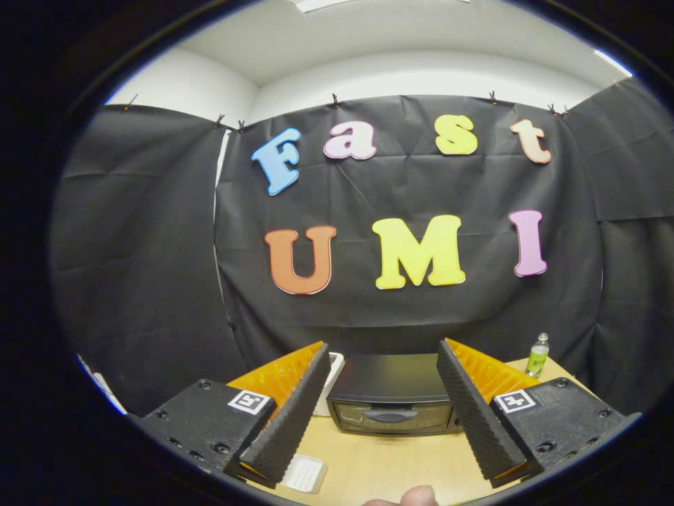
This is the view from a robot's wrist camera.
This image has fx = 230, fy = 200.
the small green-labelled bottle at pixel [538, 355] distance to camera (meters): 0.391
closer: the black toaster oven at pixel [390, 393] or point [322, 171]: black toaster oven at pixel [390, 393]
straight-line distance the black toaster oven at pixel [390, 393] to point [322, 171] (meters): 0.957
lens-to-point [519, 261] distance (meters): 0.683
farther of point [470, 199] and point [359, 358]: point [470, 199]
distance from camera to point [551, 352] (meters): 0.577
